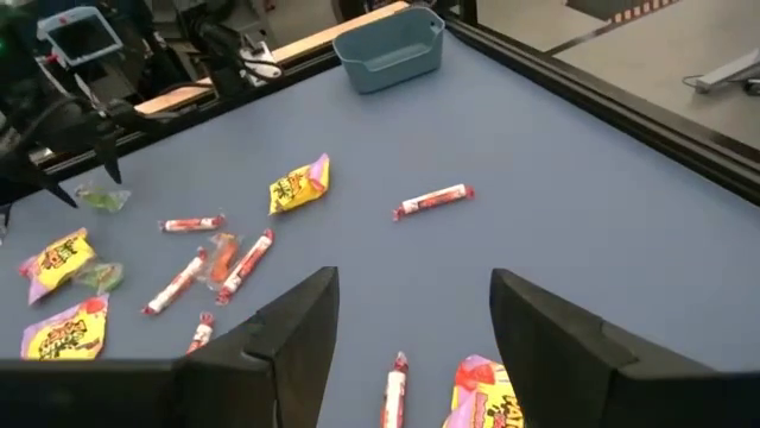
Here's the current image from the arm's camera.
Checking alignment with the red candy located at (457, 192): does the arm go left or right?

Right

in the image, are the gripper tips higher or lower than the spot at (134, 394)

Higher

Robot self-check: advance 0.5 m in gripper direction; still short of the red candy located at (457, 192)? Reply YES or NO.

NO

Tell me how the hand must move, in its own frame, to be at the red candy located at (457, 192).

Right 0.062 m / down 0.055 m / forward 0.264 m

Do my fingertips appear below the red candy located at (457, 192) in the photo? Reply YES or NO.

YES

